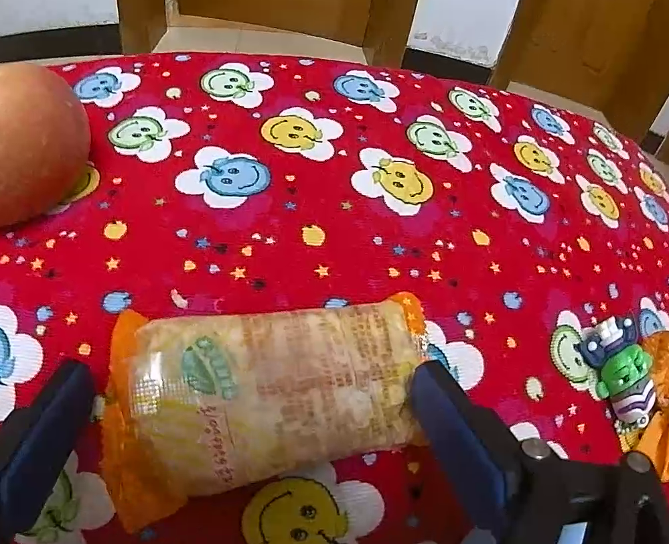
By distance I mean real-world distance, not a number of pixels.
From pixel (84, 279) to pixel (5, 223) it is 4 centimetres.
The depth of pixel (402, 124) is 20 centimetres.
Pixel (84, 279) is at a depth of 12 centimetres.
